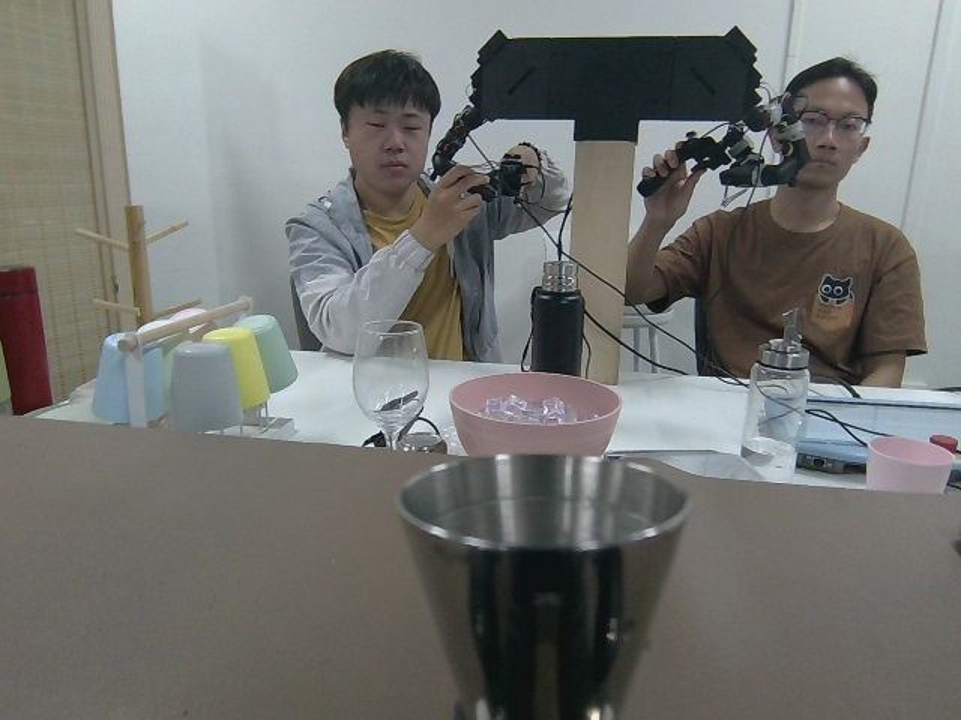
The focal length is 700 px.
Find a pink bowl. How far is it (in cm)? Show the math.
Position in the image: (485, 435)
Edges: (452, 414), (617, 414)
Apparent size = 617 − 452 = 165 px
Real size ≈ 17.4 cm
Depth = focal length × real size ÷ apparent size = 700 × 17.4 ÷ 165 = 73.8 cm
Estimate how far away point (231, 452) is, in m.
0.603
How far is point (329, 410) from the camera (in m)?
1.027
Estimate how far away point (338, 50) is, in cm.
236.4
